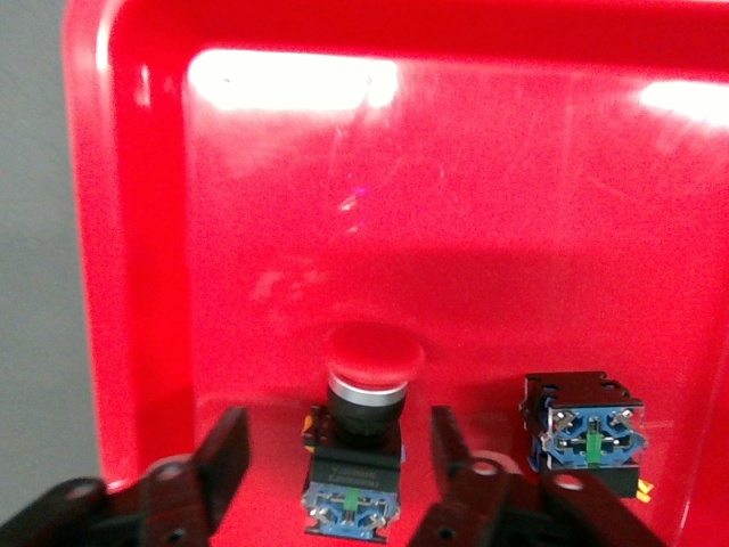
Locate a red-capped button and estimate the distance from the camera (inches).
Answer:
(362, 433), 6.3 inches
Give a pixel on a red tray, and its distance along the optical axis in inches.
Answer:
(125, 228), 5.8 inches
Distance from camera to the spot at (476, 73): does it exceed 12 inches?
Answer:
Nope.
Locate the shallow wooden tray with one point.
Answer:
I don't see the shallow wooden tray anywhere in the frame.
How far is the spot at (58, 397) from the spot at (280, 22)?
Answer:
6.8 inches.
